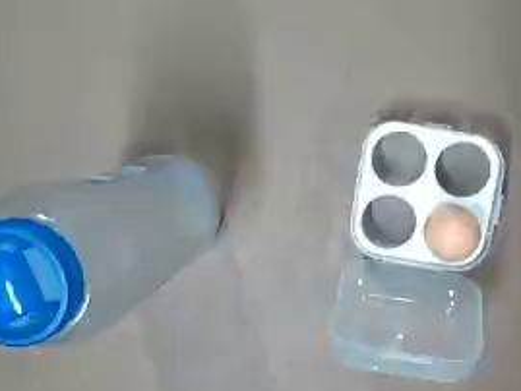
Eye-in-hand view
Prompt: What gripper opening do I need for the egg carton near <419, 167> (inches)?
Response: 4.2

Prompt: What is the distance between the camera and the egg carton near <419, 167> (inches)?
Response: 22.1

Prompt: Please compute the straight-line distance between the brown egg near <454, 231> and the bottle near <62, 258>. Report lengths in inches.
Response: 10.9

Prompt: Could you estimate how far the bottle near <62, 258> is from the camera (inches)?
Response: 14.3

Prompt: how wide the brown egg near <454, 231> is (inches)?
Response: 1.5

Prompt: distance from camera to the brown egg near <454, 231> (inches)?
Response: 21.3

